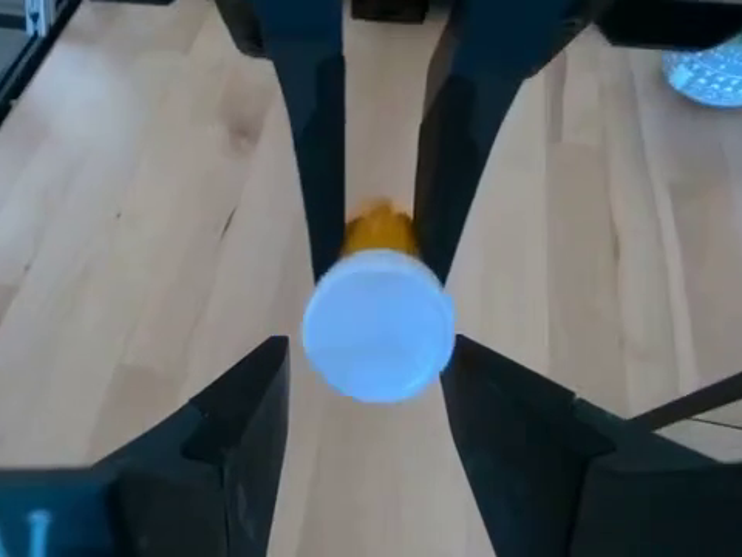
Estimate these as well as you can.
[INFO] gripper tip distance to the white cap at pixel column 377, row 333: 26 mm
